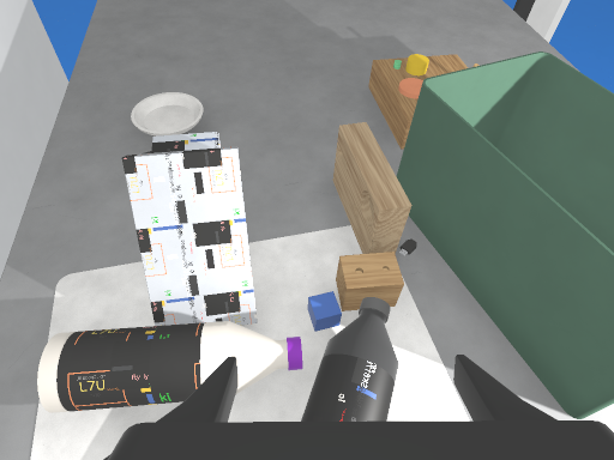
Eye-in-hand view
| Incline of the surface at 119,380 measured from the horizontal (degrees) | 41 degrees |
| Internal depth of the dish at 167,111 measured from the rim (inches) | 0.5 inches |
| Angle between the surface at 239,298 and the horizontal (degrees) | 56 degrees |
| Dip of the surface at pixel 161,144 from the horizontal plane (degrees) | 0 degrees |
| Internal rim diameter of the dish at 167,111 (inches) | 3.9 inches |
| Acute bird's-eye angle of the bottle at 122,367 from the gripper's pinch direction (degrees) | 6 degrees |
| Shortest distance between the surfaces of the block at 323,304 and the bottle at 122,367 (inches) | 1.1 inches |
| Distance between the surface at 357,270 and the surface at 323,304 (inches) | 2.1 inches |
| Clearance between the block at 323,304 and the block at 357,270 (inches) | 0.3 inches |
